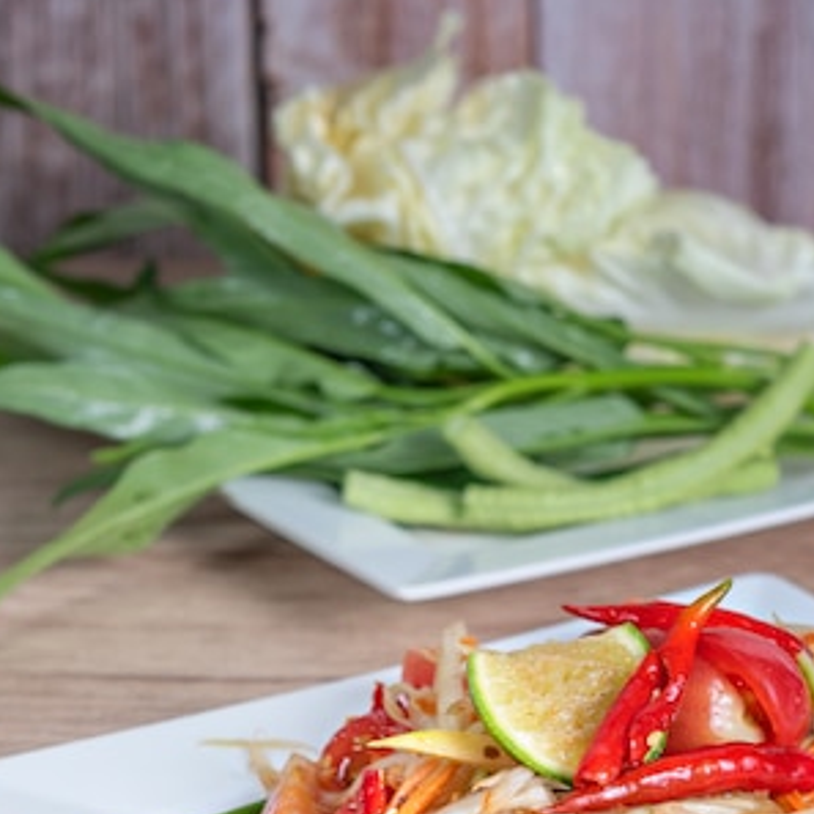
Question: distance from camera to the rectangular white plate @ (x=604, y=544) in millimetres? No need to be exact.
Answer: 946 mm

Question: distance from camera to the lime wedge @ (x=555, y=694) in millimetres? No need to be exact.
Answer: 716 mm

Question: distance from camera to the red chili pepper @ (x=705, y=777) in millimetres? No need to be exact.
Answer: 697 mm

